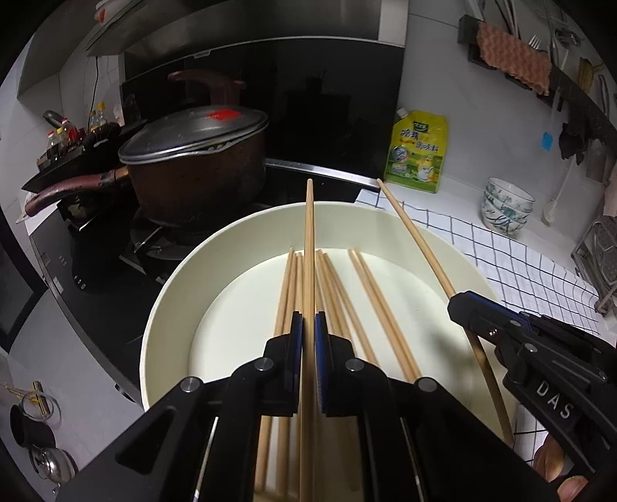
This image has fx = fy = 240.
the yellow pouch at (x=418, y=151) to the spot at (x=322, y=331) straight line: 0.476 metres
sensor-to-spot at (x=143, y=99) distance: 0.471 metres
pixel of the lidded dark pot: (x=192, y=155)
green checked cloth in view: NO
closer one (the spot at (x=277, y=355), the spot at (x=331, y=207)): the spot at (x=277, y=355)
